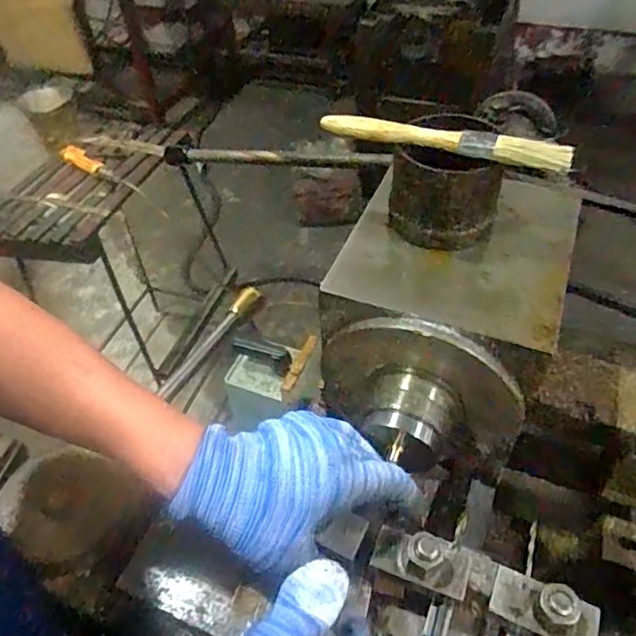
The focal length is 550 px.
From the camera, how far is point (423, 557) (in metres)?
0.30

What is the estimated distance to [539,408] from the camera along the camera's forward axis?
1.710ft

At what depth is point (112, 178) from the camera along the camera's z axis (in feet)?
3.56

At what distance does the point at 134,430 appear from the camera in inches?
11.99

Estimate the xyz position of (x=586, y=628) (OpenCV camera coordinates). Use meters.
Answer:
(0.138, 0.160, 0.283)

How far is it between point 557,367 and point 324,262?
5.192 feet

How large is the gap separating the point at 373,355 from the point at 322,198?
169.9 cm

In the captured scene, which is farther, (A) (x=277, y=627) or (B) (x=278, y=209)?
(B) (x=278, y=209)

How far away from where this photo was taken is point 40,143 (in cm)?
249.2

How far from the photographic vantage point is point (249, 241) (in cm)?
222.2

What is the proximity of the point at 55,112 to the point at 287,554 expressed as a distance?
2758 millimetres

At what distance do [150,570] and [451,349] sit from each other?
0.26 meters

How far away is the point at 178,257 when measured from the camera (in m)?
1.88

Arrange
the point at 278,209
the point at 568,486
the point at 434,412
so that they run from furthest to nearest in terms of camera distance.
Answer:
1. the point at 278,209
2. the point at 568,486
3. the point at 434,412

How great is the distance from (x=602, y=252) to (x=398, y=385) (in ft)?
0.91

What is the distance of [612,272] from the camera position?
1.738 feet

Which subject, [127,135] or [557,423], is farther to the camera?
[127,135]

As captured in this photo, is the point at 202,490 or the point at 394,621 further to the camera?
the point at 394,621

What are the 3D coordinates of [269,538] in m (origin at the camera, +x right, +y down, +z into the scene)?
(-0.025, 0.115, 0.286)

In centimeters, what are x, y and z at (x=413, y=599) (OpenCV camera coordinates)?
(5.9, 17.3, 33.7)

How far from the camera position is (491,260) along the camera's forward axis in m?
0.38

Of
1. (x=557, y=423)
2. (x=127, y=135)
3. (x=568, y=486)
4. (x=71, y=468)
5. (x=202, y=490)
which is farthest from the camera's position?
(x=127, y=135)

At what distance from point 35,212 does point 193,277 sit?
83.1cm
